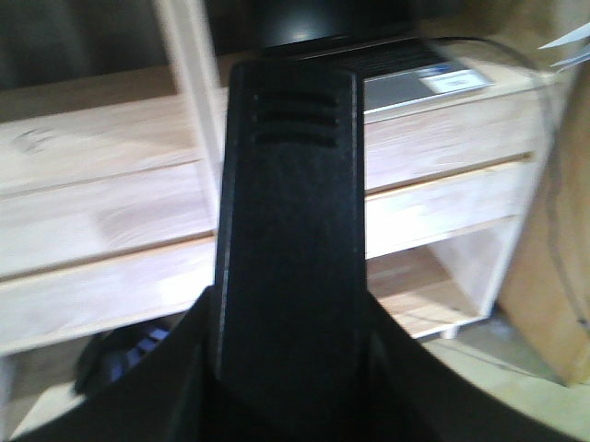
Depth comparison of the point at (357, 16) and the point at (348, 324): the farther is the point at (357, 16).
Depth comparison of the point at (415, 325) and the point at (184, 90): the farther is the point at (415, 325).
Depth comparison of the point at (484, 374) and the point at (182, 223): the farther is the point at (484, 374).
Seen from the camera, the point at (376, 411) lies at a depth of 9.3cm.
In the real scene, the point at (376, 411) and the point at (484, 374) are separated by 121.5cm, point to point.
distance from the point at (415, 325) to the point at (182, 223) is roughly 70.4cm
